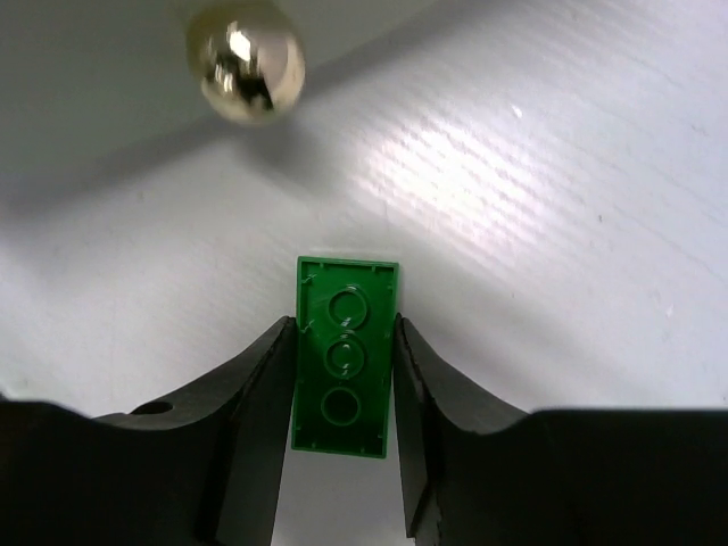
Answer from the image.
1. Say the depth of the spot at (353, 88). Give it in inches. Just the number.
5.7
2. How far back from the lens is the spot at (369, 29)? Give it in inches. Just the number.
5.6
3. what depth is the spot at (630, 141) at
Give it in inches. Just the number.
5.5
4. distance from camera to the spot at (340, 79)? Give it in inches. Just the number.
5.7
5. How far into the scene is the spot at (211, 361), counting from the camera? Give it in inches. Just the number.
6.2
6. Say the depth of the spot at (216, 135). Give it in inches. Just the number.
5.9
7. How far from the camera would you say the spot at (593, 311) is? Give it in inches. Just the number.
5.7
